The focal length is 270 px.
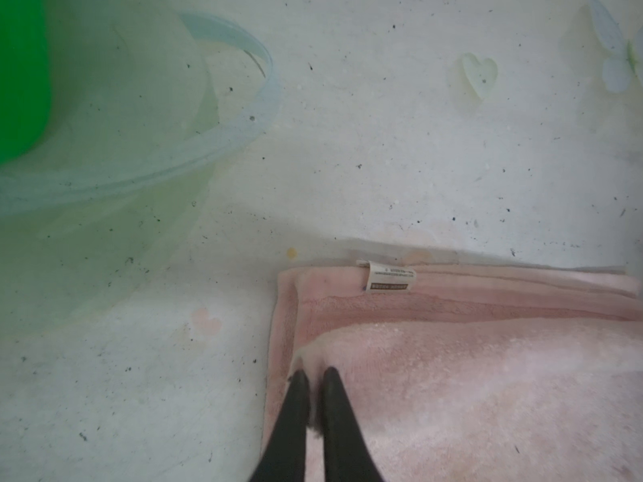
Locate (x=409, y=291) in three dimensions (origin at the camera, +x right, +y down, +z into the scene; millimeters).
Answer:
(56, 29, 175)

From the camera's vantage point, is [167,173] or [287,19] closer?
[167,173]

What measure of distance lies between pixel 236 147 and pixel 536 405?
0.818 ft

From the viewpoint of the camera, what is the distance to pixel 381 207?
0.181 meters

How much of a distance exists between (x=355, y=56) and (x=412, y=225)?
114mm

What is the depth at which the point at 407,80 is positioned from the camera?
0.623 ft

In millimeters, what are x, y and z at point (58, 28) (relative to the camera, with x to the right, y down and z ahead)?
(-135, -102, 133)

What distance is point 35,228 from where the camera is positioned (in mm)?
129

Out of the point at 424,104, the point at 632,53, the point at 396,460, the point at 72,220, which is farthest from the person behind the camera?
the point at 632,53

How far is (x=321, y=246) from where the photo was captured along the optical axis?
0.553 ft

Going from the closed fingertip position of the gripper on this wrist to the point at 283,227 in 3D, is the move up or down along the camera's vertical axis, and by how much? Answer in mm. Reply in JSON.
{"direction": "up", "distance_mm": 56}

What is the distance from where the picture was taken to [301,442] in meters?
0.066

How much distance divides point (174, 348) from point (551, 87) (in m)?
0.336

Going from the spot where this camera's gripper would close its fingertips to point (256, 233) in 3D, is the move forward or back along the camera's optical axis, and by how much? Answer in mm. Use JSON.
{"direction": "forward", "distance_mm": 62}

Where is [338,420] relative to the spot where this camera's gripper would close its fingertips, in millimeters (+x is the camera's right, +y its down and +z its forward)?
(7, -5, -24)

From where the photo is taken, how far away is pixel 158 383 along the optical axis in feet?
0.466

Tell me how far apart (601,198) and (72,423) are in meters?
0.399

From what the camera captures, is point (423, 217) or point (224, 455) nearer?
point (224, 455)

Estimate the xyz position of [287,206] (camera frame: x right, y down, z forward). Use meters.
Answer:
(-0.021, -0.020, 0.163)

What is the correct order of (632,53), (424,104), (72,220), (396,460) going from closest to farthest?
(72,220) → (396,460) → (424,104) → (632,53)

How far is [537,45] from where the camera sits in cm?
22.7

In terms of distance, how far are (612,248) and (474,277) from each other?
0.512 feet

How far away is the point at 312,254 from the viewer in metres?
0.166

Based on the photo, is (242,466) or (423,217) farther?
(423,217)

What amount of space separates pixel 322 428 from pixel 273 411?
82mm

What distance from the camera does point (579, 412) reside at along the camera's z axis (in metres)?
0.198

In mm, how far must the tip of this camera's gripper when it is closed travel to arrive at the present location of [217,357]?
78
